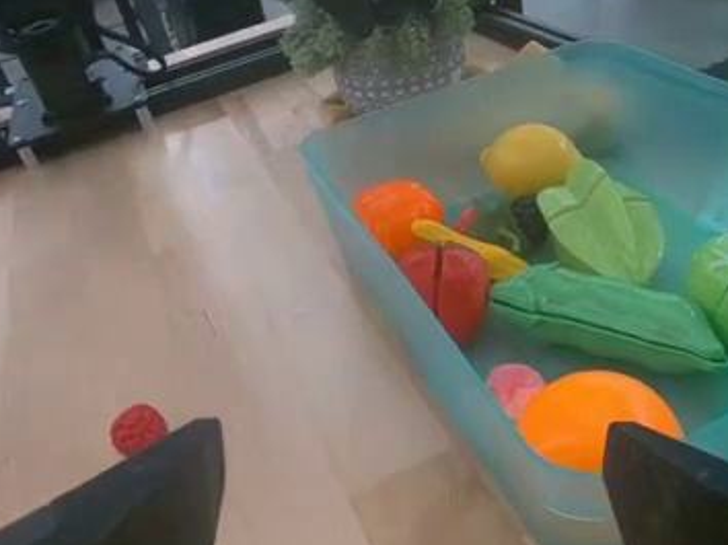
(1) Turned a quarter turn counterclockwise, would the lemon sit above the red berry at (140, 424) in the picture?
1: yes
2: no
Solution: 1
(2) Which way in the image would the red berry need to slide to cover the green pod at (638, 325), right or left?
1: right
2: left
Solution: 1
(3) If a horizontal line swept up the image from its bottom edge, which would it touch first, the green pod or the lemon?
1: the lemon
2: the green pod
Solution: 2
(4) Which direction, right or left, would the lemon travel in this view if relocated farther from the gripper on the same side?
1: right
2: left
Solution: 1
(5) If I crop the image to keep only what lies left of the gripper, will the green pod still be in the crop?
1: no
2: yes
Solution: 1
